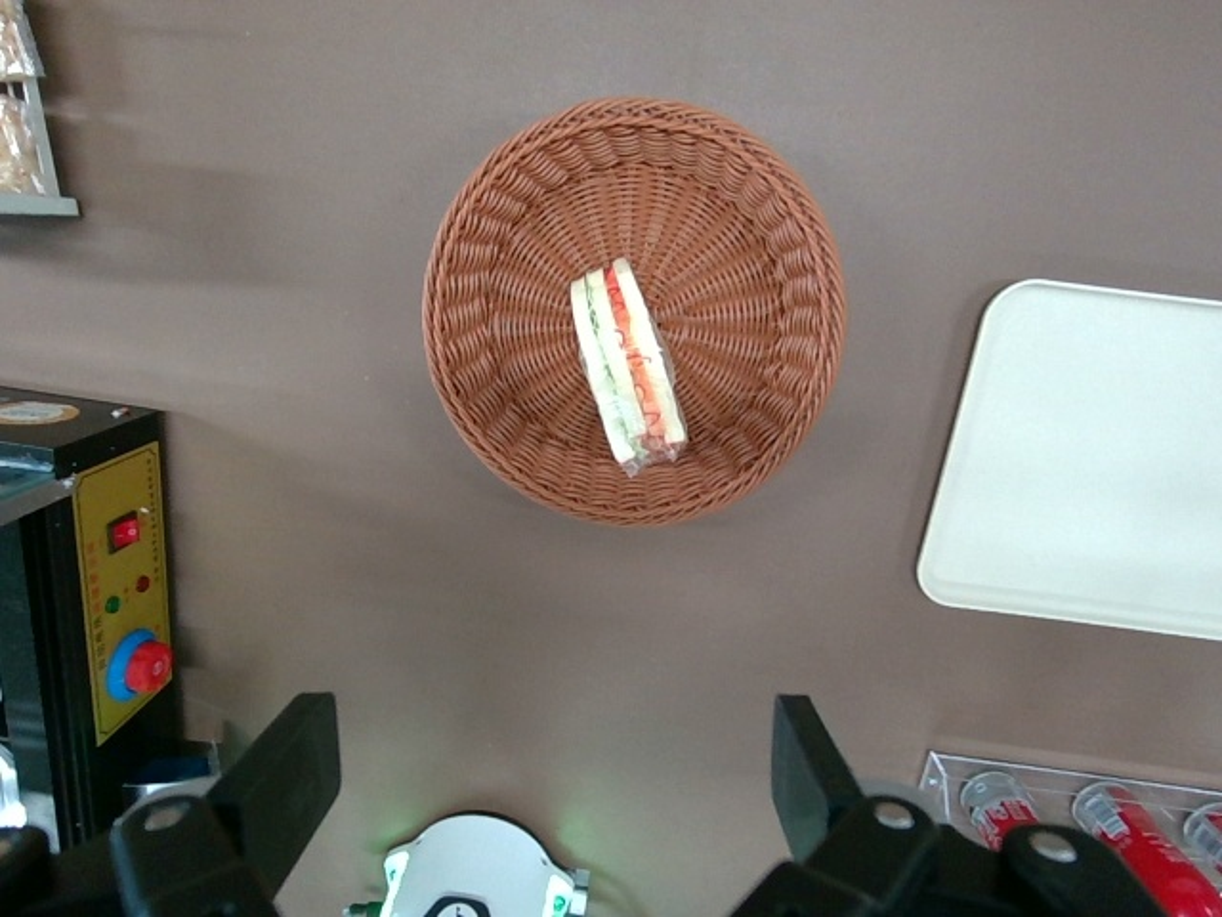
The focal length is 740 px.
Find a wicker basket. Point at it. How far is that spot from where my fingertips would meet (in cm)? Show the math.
Where the fingertips would meet: at (561, 705), depth ≈ 16.3 cm
Wicker basket: at (655, 182), depth ≈ 52.4 cm
Ahead = object depth - fingertip depth = 52.4 - 16.3 = 36.1 cm
Right of the fingertips ≈ 4.0 cm
Down from the fingertips ≈ -25.5 cm
Distance = √(ahead² + right² + down²) = √(36.1² + 4.0² + (-25.5)²) = 44.4 cm
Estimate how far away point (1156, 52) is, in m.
0.492
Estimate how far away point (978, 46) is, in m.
0.497
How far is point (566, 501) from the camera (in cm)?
55.9
